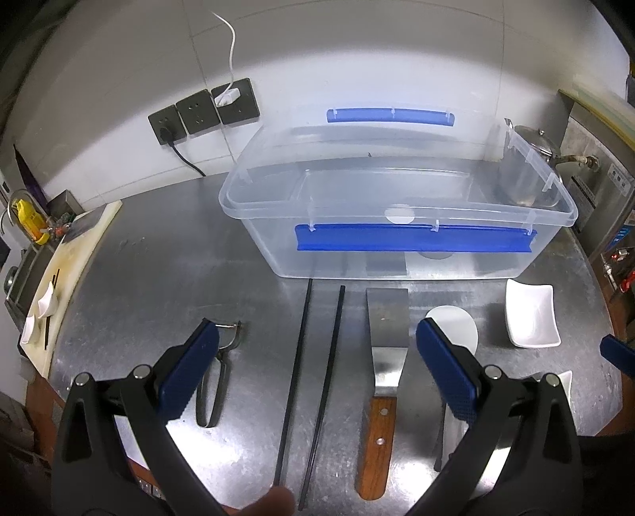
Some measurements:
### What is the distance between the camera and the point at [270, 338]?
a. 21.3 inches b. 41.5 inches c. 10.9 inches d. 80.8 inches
c

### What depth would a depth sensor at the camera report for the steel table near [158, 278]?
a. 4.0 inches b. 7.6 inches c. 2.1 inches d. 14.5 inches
d

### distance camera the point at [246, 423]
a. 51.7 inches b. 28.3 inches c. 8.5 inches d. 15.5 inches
c

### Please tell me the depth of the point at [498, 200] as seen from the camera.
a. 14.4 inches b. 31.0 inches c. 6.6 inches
a

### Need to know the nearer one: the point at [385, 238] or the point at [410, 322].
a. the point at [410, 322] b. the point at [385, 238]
b

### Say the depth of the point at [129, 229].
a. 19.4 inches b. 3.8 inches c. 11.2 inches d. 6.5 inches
a

